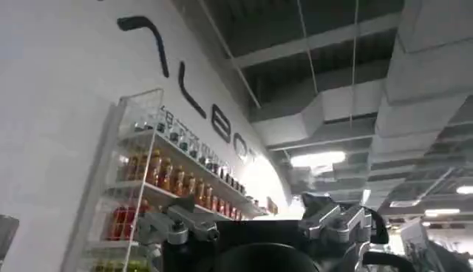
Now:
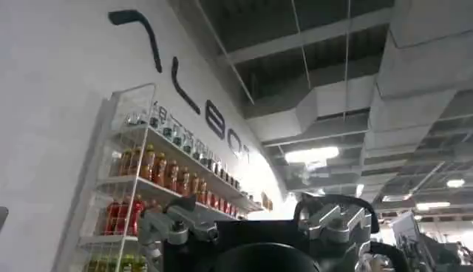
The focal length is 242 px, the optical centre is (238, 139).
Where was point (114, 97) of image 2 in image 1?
[122, 103]
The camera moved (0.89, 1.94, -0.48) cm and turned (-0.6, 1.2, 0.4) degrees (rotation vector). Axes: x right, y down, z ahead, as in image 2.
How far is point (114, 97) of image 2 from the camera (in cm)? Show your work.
Same point in image 1: (122, 103)
Lens distortion: small
Corrected for the turn = (122, 103) rotated by (0.6, -1.2, -0.4) degrees = (115, 101)
Disparity in y = 101 - 97 = 4 px, too small to triangulate
Depth ≈ 139.1 cm
